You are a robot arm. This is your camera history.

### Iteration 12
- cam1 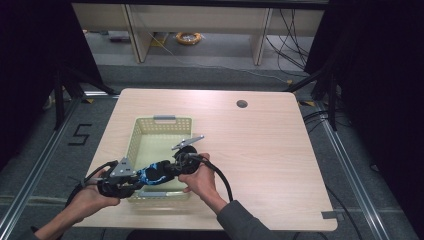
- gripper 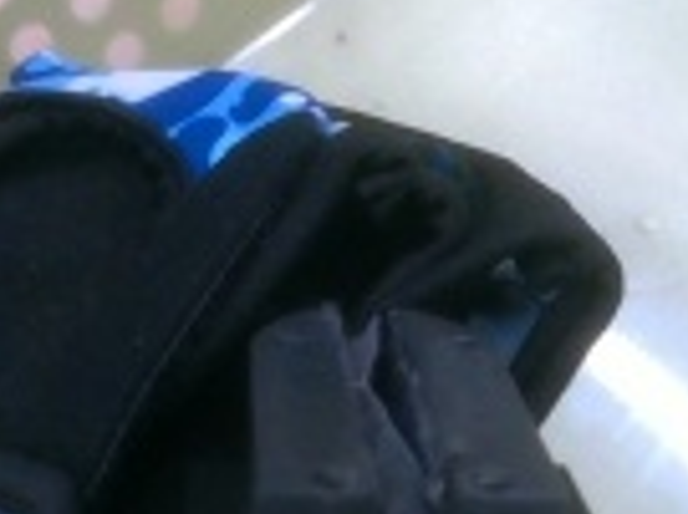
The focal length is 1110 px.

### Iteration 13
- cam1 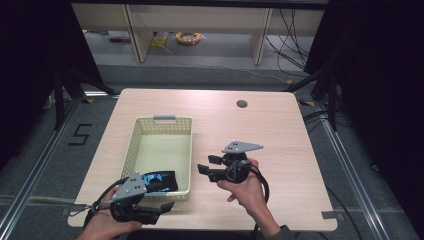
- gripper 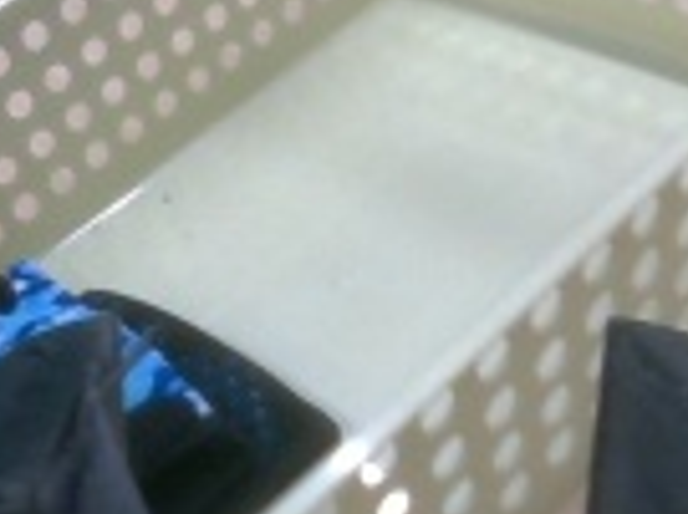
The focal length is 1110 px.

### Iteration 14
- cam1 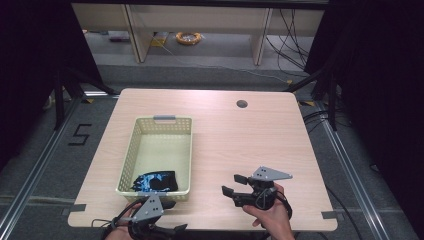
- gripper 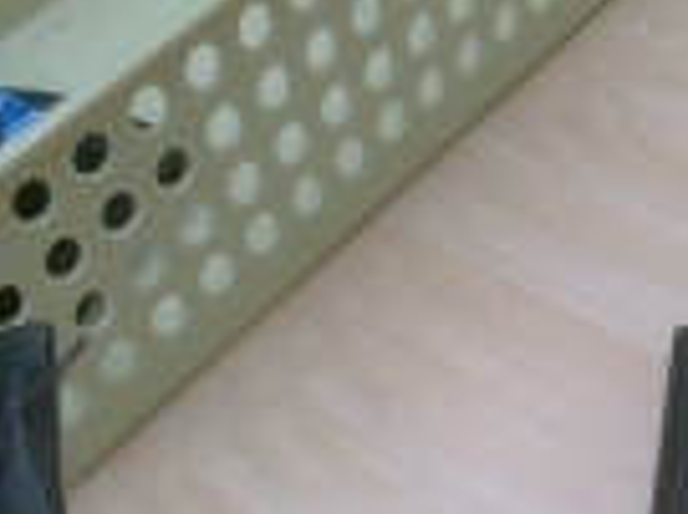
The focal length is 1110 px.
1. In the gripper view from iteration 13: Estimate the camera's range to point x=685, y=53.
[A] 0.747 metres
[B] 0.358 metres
[B] 0.358 metres
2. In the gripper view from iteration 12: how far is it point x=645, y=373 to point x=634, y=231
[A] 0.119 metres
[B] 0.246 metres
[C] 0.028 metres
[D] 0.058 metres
[C] 0.028 metres
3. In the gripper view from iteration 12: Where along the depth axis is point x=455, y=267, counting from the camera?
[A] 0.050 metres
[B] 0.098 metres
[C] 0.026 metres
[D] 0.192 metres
[B] 0.098 metres
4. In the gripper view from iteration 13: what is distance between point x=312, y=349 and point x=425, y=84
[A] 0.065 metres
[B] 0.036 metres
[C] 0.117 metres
[C] 0.117 metres
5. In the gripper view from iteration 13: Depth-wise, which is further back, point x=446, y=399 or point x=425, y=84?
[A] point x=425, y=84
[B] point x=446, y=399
[A] point x=425, y=84
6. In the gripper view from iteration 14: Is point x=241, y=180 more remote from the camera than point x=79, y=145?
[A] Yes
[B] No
[A] Yes
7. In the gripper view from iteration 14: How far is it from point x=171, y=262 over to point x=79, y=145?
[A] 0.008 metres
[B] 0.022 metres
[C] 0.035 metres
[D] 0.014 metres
[C] 0.035 metres
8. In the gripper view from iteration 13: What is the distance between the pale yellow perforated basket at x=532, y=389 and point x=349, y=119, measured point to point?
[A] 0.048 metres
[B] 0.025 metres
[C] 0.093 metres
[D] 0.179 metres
[D] 0.179 metres
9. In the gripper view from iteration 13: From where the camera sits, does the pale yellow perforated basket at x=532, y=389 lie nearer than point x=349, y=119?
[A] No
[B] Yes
[B] Yes
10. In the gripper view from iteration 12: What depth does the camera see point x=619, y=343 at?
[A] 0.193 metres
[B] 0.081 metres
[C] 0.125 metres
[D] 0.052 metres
[A] 0.193 metres
